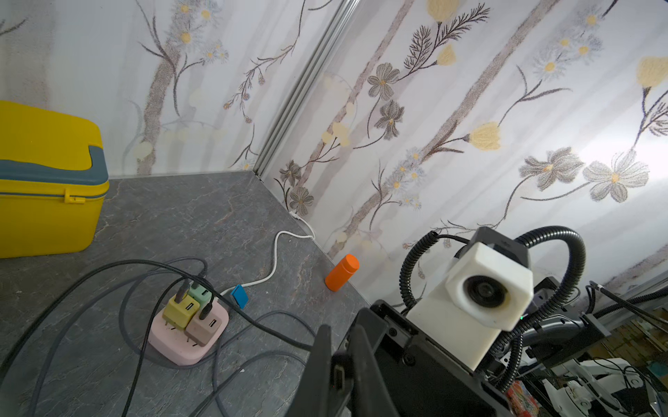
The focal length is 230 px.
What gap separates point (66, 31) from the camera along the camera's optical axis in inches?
14.09

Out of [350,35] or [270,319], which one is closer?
[270,319]

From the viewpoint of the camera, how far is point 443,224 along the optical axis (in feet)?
2.371

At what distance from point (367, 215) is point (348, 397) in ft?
2.471

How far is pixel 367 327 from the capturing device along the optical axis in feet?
0.459

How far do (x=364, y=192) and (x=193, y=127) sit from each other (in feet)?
1.769

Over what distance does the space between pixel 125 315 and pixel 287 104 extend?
720 mm

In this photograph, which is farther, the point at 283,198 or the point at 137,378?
the point at 283,198

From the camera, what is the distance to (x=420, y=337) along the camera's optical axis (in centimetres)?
14.7

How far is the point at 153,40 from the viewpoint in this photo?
17.48 inches

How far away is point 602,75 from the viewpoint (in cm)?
53.2

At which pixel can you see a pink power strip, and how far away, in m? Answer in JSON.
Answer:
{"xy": [180, 350], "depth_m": 0.357}

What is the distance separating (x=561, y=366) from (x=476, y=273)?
0.391 m

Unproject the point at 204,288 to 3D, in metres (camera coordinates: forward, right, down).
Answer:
(0.398, -0.231, 0.133)

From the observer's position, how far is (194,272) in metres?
0.487

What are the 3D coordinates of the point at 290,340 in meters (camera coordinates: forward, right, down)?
(0.507, -0.107, 0.274)

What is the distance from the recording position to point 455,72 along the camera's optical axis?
2.124 feet

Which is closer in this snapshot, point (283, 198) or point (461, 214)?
point (461, 214)
